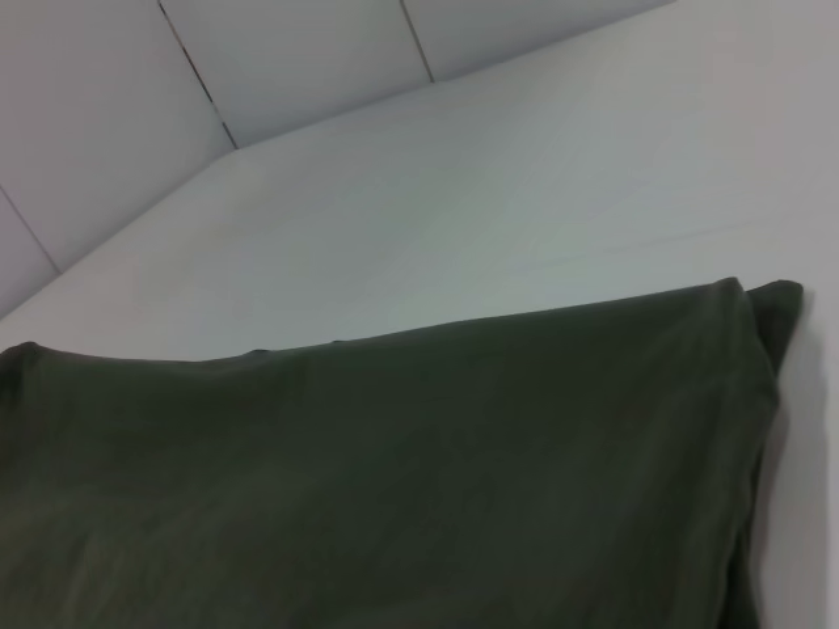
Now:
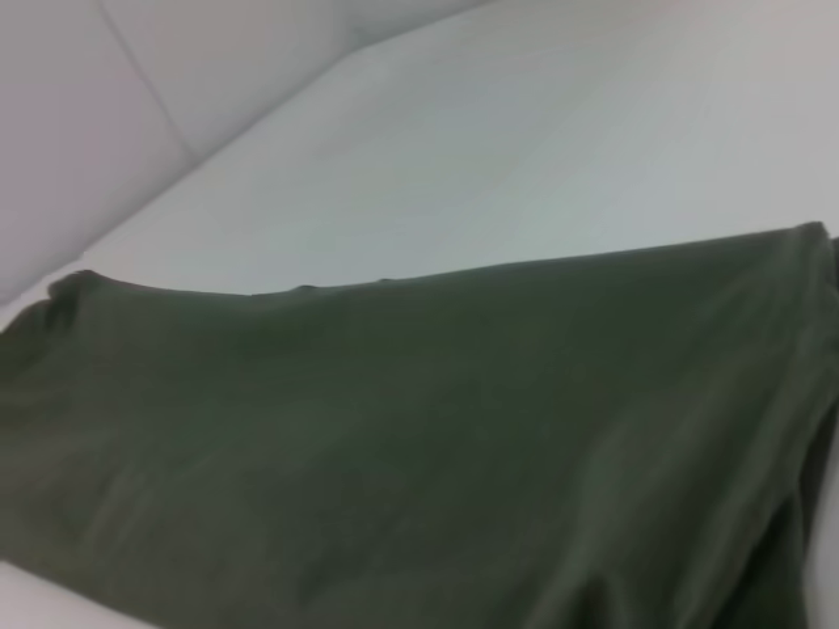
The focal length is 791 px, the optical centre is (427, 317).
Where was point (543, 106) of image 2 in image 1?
[395, 221]
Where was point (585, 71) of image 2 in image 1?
[434, 186]
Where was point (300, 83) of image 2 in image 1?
[169, 186]
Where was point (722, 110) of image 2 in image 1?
[549, 233]
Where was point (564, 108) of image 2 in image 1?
[413, 223]
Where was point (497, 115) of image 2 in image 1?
[353, 229]
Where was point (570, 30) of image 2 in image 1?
[424, 142]
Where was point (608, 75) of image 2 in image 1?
[454, 191]
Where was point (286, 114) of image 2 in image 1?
[153, 219]
